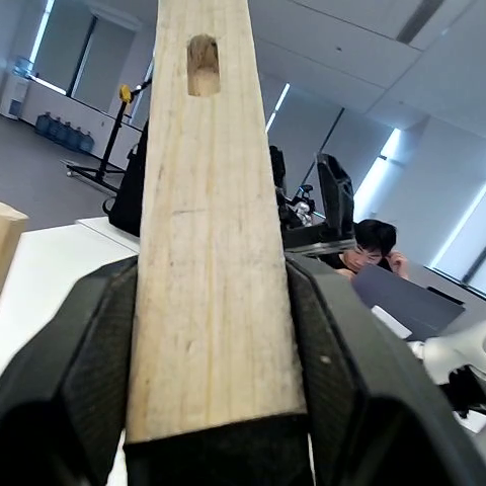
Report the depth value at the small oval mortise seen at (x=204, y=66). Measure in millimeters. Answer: 114mm
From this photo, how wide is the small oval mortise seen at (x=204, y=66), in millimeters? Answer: 12mm
